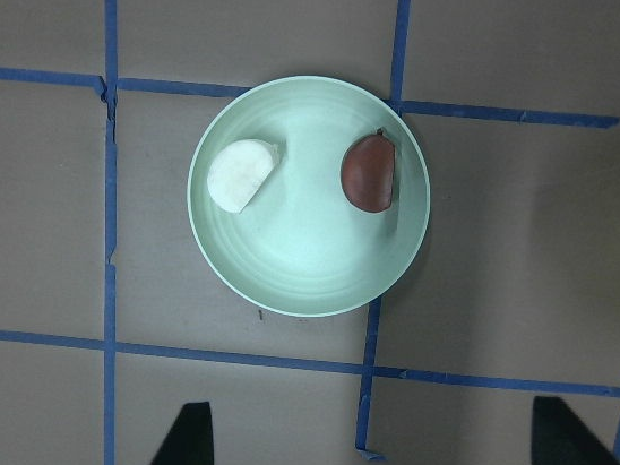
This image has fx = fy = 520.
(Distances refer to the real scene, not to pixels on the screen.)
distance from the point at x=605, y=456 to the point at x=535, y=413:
2.9 centimetres.
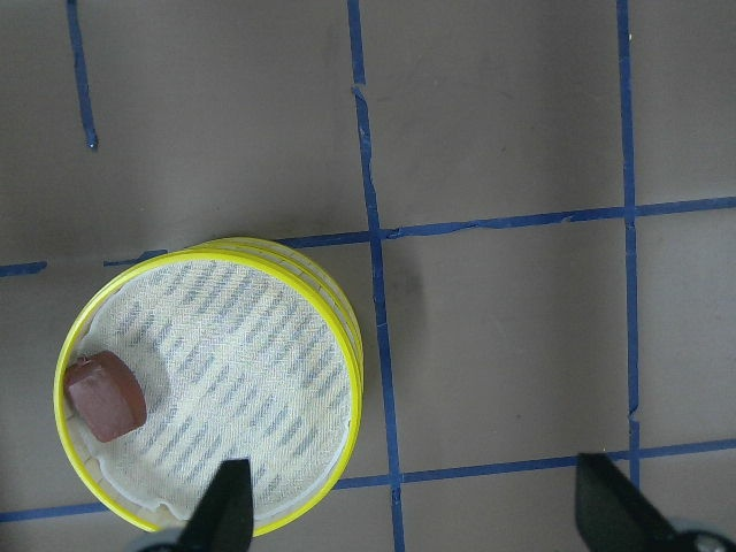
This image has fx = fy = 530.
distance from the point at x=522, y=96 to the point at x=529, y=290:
17.6 centimetres.
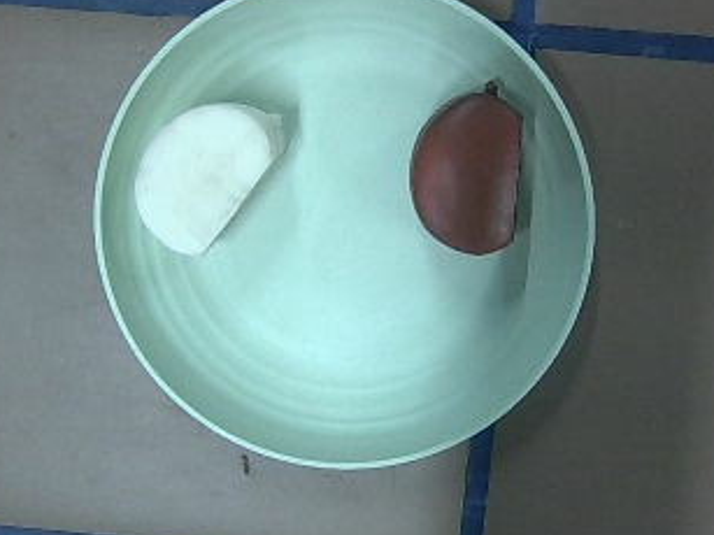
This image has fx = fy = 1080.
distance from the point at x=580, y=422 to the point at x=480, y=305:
6.9 centimetres.
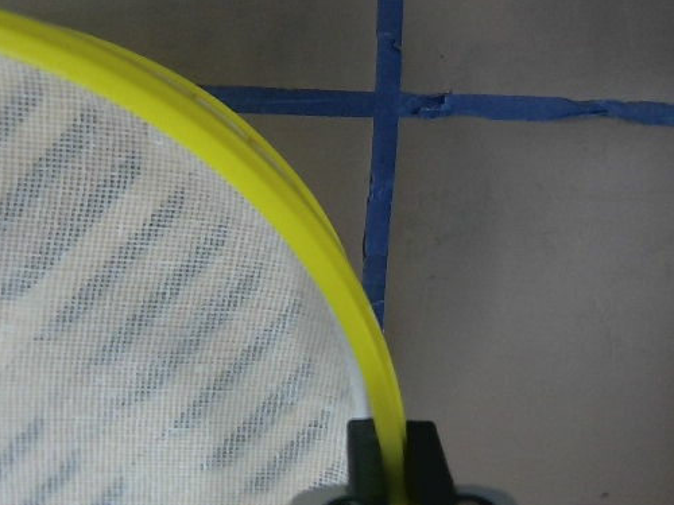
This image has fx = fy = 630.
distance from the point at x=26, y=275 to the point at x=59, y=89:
4.7 centimetres.
